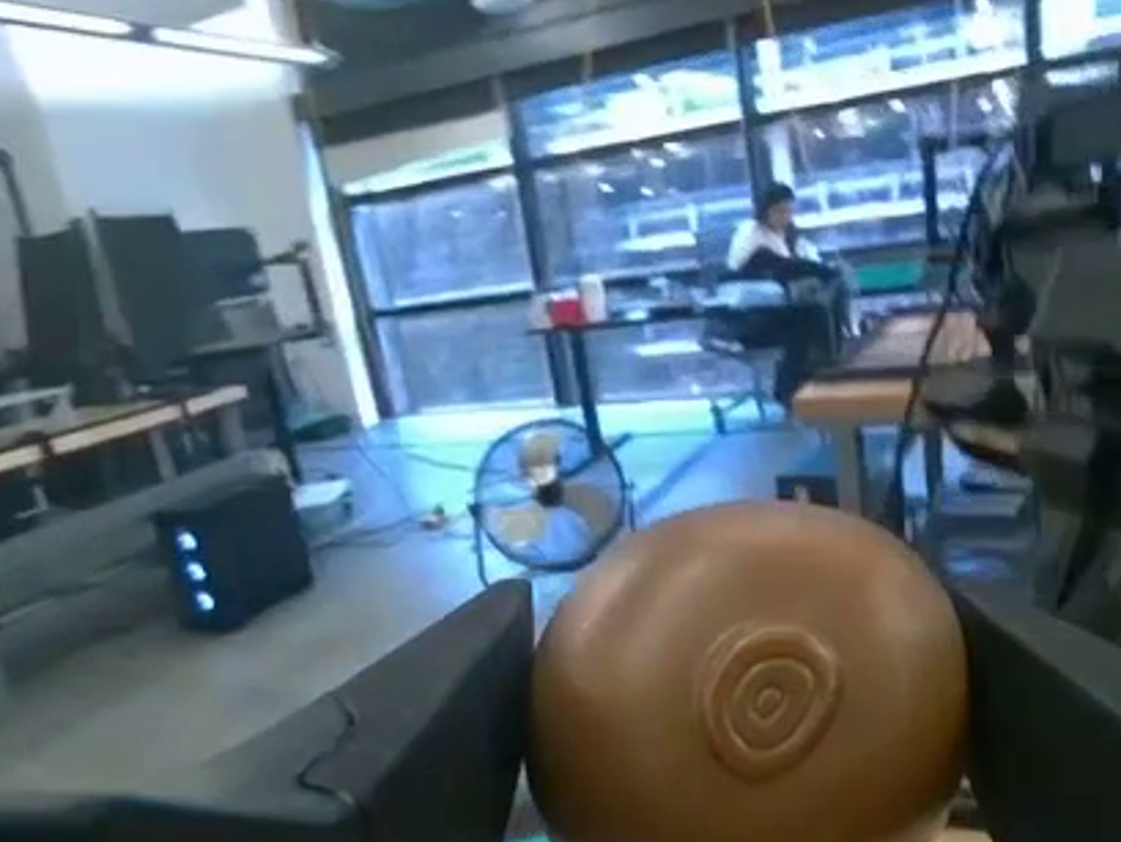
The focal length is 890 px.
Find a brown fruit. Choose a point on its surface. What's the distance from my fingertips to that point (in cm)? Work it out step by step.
Where the fingertips would meet: at (751, 619), depth ≈ 11.0 cm
Brown fruit: at (752, 698), depth ≈ 8.3 cm
Ahead = object depth − fingertip depth = 8.3 − 11.0 = -2.7 cm
Right of the fingertips ≈ -0.2 cm
Down from the fingertips ≈ 0.3 cm
Total distance = √(ahead² + right² + down²) = √((-2.7)² + (-0.2)² + 0.3²) = 2.7 cm
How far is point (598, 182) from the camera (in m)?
4.866
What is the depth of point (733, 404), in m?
4.494
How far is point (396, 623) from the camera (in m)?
3.146
